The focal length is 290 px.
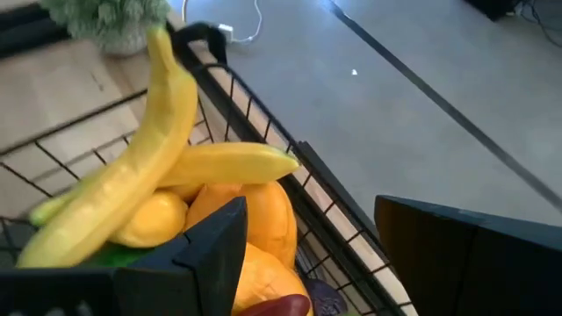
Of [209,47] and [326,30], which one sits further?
[326,30]

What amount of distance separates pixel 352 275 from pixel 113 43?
15.91 inches

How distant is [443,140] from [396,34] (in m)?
0.808

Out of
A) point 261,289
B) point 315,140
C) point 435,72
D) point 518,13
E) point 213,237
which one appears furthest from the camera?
point 518,13

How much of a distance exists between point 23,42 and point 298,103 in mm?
1179

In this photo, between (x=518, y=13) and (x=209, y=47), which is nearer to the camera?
(x=209, y=47)

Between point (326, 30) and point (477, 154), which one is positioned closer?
point (477, 154)

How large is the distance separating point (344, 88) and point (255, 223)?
144.5 cm

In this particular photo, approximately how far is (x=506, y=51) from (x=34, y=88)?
242.1cm

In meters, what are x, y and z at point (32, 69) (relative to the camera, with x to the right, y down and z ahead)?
(-0.352, -0.123, 0.390)

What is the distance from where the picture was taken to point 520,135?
1.543 m

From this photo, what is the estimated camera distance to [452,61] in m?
1.767

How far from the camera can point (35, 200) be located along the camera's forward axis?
0.308 metres

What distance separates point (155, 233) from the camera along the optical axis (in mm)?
241

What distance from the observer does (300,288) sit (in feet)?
0.706

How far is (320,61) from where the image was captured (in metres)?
1.658

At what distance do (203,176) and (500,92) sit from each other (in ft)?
6.617

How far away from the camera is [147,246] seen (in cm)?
24.2

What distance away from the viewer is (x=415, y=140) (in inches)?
57.26

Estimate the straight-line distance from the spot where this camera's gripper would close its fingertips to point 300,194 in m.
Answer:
0.219

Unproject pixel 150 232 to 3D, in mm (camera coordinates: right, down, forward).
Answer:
(-114, 62, 238)

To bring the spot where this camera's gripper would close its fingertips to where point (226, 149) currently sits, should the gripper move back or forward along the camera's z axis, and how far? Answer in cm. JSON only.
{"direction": "forward", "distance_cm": 13.2}

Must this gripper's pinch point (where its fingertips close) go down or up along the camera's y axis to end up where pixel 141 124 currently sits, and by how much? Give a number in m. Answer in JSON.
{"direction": "up", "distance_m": 0.045}

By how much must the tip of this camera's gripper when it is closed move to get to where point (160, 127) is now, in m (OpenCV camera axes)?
(-0.105, -0.042, 0.103)

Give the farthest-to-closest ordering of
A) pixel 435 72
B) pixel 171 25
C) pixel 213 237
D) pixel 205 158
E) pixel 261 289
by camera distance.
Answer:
pixel 435 72, pixel 171 25, pixel 205 158, pixel 261 289, pixel 213 237

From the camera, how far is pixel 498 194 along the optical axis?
1354 millimetres

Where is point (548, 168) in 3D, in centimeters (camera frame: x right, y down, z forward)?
(135.4, 4.8, 145.7)
